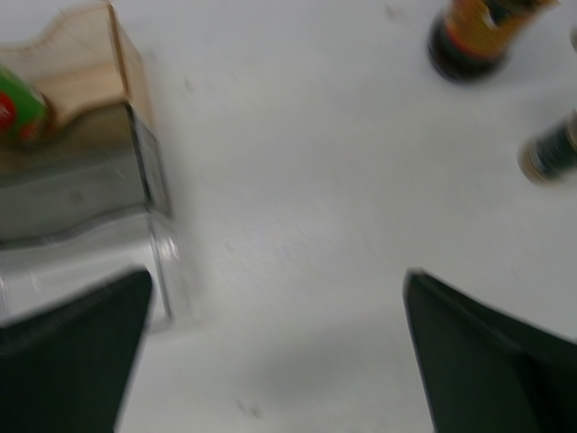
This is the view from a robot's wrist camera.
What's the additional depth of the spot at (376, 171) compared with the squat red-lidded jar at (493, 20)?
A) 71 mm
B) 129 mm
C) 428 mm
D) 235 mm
A)
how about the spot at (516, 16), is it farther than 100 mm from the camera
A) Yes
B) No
A)
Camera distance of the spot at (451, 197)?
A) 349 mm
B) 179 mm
A)
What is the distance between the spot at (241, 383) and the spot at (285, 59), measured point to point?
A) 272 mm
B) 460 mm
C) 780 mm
A)
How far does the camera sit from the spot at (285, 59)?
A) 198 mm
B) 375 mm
B)
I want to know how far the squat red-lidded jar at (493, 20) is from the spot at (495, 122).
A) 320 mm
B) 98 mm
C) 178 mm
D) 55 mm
B)
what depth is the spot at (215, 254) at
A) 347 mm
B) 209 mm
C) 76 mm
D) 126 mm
A)
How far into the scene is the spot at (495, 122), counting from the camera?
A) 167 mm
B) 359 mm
B)
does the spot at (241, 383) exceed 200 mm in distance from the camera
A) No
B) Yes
B)
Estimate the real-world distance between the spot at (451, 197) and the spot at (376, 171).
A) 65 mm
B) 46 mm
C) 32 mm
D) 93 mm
A)
